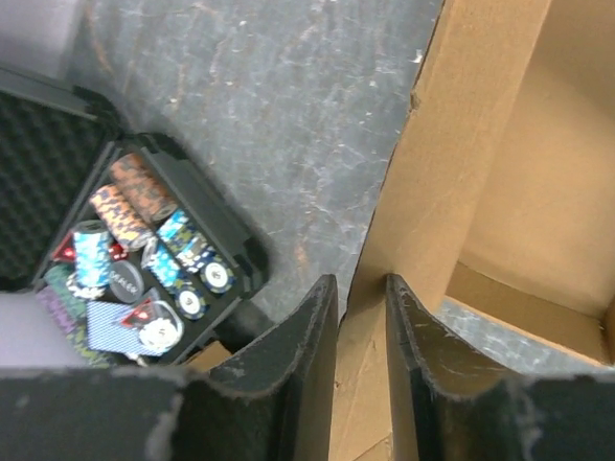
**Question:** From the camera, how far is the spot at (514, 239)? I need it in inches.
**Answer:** ~14 in.

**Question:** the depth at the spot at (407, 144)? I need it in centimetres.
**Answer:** ~12 cm.

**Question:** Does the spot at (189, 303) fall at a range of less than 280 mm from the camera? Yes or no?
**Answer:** No.

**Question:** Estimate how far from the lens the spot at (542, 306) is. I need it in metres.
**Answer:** ~0.36 m.

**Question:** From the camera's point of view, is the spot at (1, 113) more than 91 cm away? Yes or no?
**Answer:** No.

